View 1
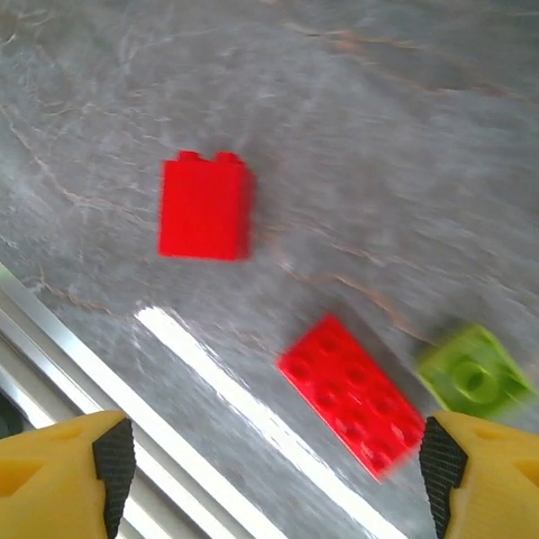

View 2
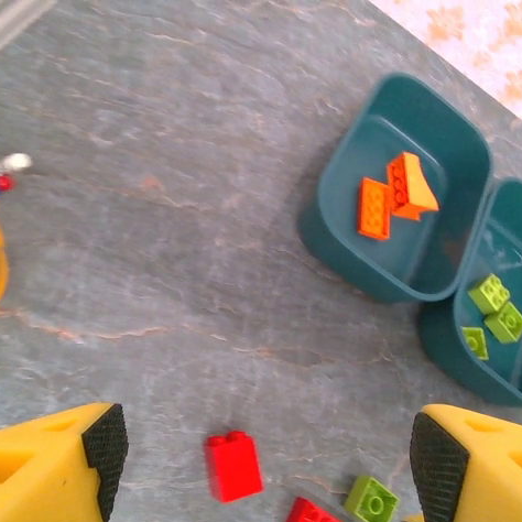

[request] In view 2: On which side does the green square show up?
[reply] right
